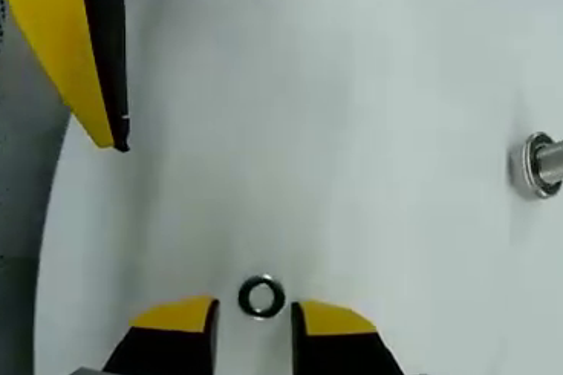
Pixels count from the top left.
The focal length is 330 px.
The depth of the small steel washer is 12.6 centimeters.
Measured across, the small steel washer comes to 2.0 centimeters.
